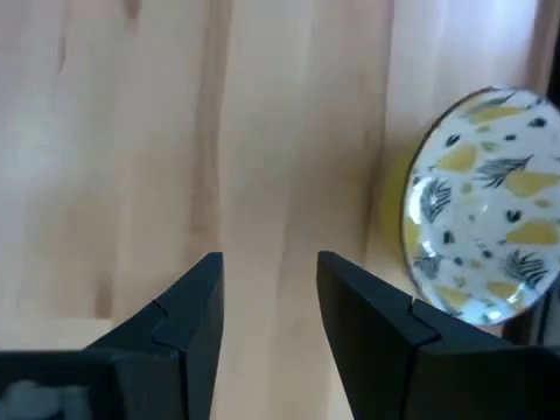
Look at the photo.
camera distance the point at (336, 201) minus the point at (201, 336)	15.5 centimetres
camera distance the point at (273, 126) minus the point at (61, 247)	3.5 centimetres
the point at (467, 76) z distance from camera	25.1 centimetres
estimated depth of the point at (496, 193)	24.4 centimetres
camera-to-point at (267, 358) distance	21.9 centimetres
true distance the point at (467, 76) to the point at (267, 358)	21.4 centimetres
